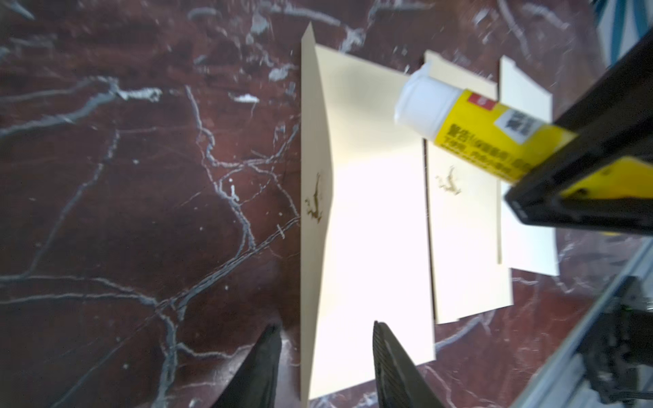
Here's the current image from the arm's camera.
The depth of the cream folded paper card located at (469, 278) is 0.207m.
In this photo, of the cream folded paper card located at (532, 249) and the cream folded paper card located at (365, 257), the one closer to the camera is the cream folded paper card located at (365, 257).
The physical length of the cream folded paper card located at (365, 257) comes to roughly 0.221m.
